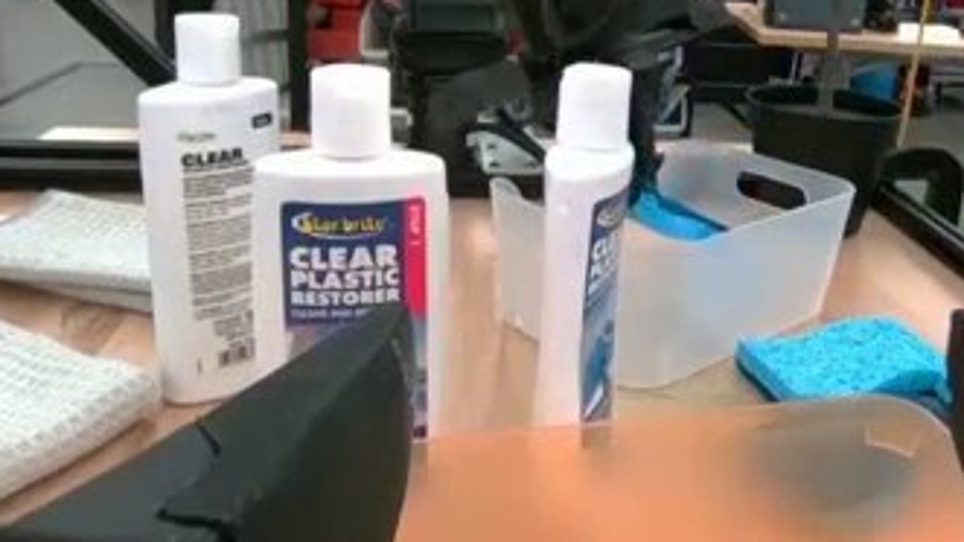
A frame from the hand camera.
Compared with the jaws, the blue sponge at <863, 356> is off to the right.
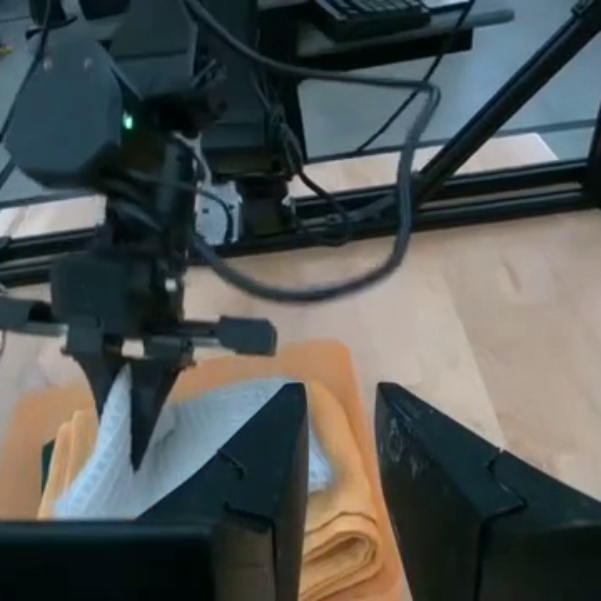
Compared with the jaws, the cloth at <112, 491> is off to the left.
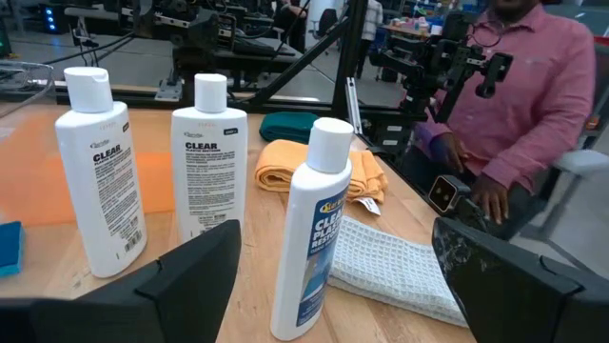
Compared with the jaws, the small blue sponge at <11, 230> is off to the left.
